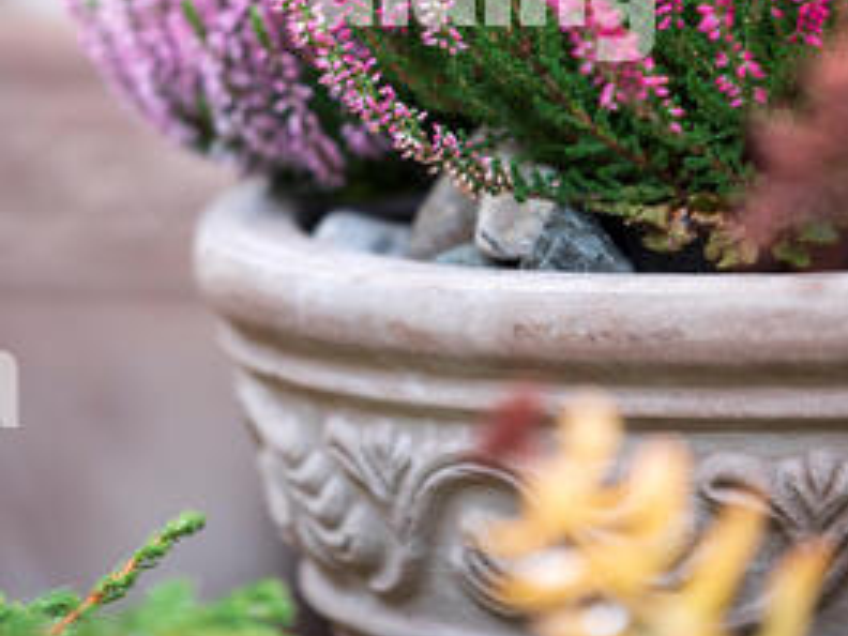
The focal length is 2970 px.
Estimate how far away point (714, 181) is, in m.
1.072
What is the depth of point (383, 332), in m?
1.045
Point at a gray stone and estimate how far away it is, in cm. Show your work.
Location: (576, 245)
Opposite edges: (538, 239), (631, 261)
Size in the image = sqrt((631 - 538)**2 + (261 - 239)**2) = 96 px
True size ~ 3.5 cm
Distance = focal length * true size / size in the image = 2970 * 3.5 / 96 = 108.3 cm
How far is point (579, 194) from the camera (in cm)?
108.1
